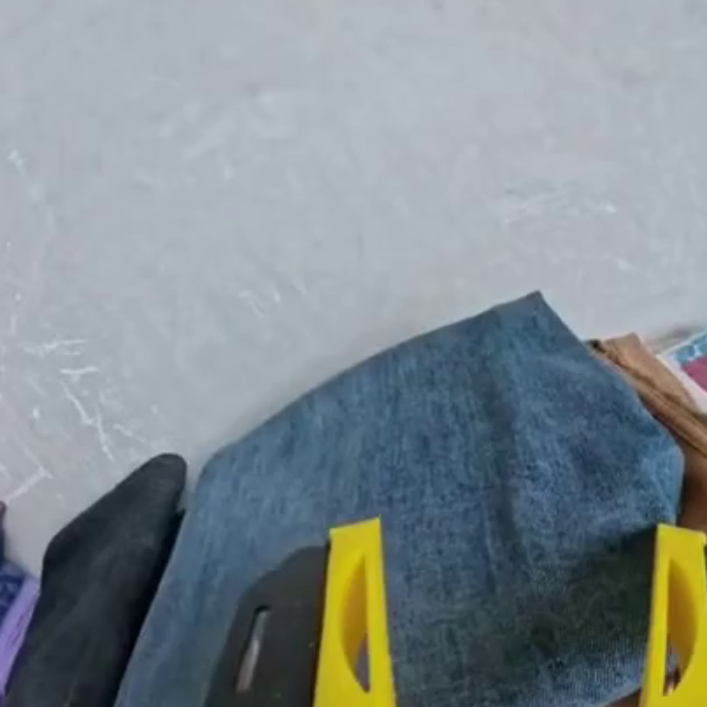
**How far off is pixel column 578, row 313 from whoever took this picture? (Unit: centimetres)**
43.8 centimetres.

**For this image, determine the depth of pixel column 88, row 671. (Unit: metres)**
0.303 metres.

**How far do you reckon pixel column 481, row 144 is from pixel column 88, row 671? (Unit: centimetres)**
50.2 centimetres.

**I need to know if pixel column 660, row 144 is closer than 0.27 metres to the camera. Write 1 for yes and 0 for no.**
0

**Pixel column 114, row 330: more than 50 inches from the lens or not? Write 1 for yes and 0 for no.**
0

